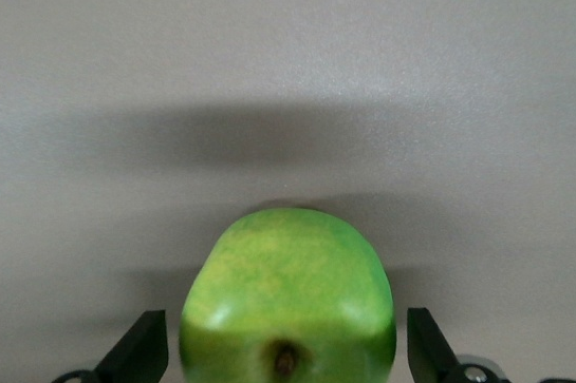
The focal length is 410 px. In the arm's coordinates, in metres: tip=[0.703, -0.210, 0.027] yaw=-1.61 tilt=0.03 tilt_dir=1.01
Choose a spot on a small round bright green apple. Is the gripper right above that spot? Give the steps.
Small round bright green apple: at (289, 330)
Going straight down, the gripper lands at: (287, 316)
Error right in the image ≈ 0.003 m
Error up in the image ≈ 0.013 m (measured parallel to the ground, though from here the point appears below the landing spot)
Image right, in the arm's axes = (cos(yaw), sin(yaw)) = (cos(-1.61), sin(-1.61)) = (-0.039, -0.999)
Image up, in the arm's axes = (-sin(yaw), cos(yaw)) = (0.999, -0.039)
Move = error right × image right + error up × image up = 0.003 × (-0.039, -0.999) + 0.013 × (0.999, -0.039) = (0.013, -0.004) m
Goal = tip + move = (0.703, -0.210) + (0.013, -0.004) = (0.716, -0.214) m
Length of the move = √(0.013² + (-0.004)²) = 0.014 m
Lined up (within 0.02 m)? 0.014 < 0.02, so yes
